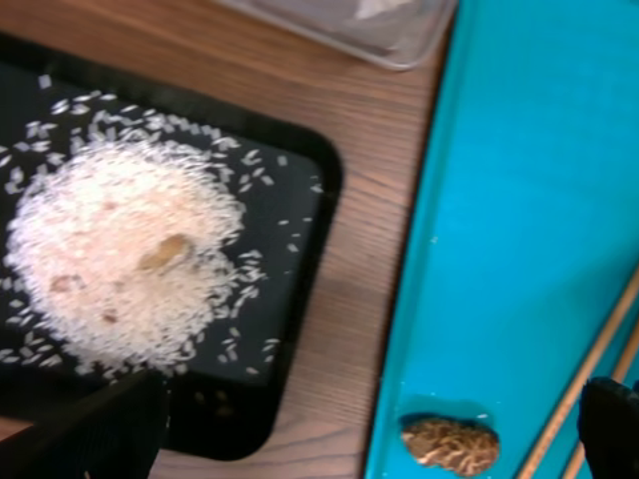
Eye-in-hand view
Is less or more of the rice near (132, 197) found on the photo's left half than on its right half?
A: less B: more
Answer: B
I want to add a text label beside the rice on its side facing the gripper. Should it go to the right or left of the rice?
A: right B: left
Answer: A
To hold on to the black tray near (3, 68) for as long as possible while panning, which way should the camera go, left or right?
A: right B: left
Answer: B
